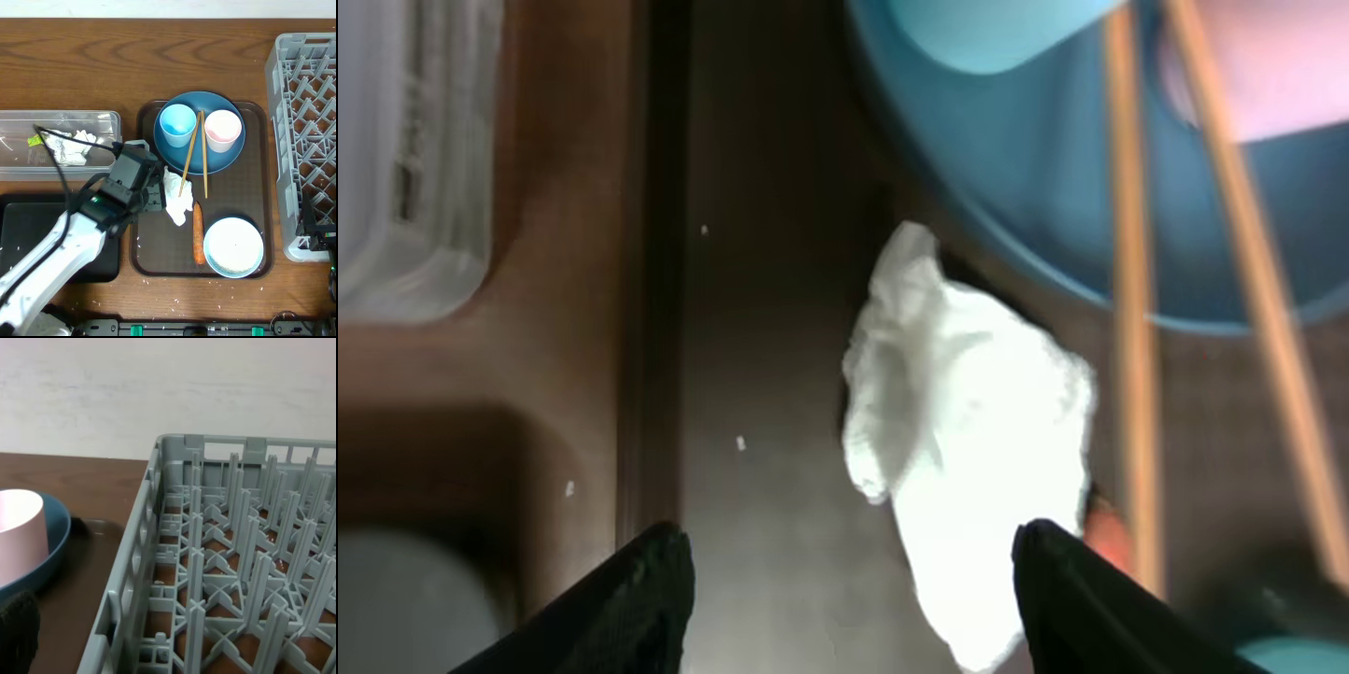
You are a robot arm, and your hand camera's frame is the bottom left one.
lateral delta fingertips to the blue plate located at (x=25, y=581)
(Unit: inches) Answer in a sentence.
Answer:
The sideways correction needed to align the end effector with the blue plate located at (x=25, y=581) is 5.7 inches to the left.
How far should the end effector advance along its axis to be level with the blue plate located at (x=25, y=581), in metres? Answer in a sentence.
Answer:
Looking down the gripper's axis, the fingertips are behind the blue plate located at (x=25, y=581) by 0.151 metres.
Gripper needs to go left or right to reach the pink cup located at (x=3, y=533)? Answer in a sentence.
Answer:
To bring the tool in line with the pink cup located at (x=3, y=533), nudge it left.
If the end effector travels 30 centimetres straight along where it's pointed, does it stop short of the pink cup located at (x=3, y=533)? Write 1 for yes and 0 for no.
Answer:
0
